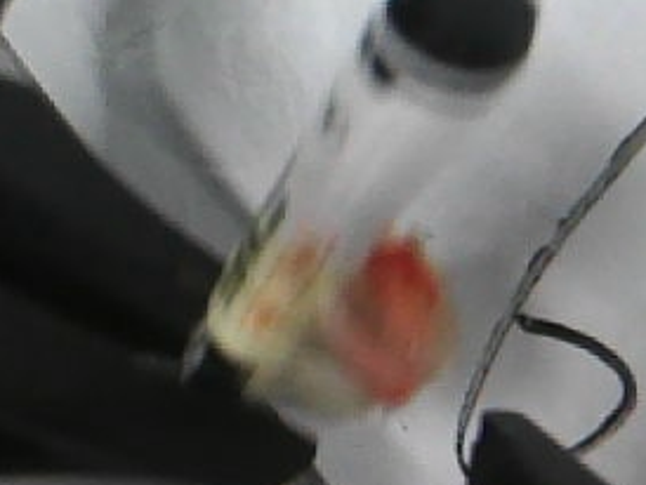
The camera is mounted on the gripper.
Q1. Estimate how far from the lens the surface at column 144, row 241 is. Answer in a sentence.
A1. In this image, the depth of the surface at column 144, row 241 is roughly 0.188 meters.

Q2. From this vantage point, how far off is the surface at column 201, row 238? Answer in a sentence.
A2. From where the picture was taken, the surface at column 201, row 238 is about 0.260 meters away.

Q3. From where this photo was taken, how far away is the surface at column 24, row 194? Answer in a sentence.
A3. The surface at column 24, row 194 lies at roughly 0.181 meters from the camera.

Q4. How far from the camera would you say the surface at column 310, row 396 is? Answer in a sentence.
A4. The distance between the lens and the surface at column 310, row 396 is 0.189 meters.

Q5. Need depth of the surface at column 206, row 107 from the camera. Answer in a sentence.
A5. In this image, the depth of the surface at column 206, row 107 is roughly 0.252 meters.

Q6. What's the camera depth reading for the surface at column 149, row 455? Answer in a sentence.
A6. The distance between the lens and the surface at column 149, row 455 is 0.175 meters.

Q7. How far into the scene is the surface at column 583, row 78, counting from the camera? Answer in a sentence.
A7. The surface at column 583, row 78 lies at roughly 0.184 meters from the camera.

